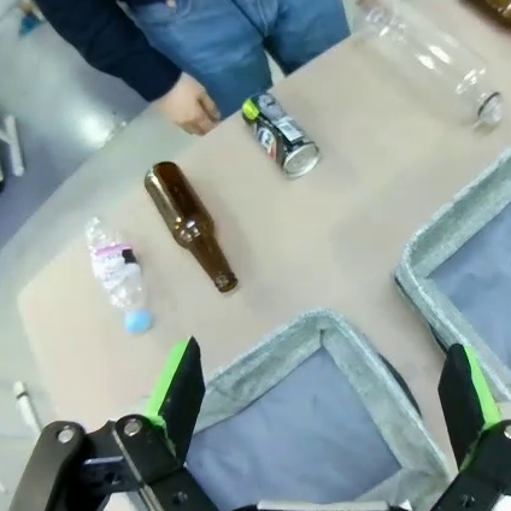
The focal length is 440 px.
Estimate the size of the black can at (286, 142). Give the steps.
True span ≈ 12.0 cm
Edges: (250, 98), (309, 170)
Apparent span = sqrt((309 - 250)^2 + (170 - 98)^2) = 93 px
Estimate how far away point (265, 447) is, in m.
0.45
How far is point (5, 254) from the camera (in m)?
1.91
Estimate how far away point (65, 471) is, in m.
0.08
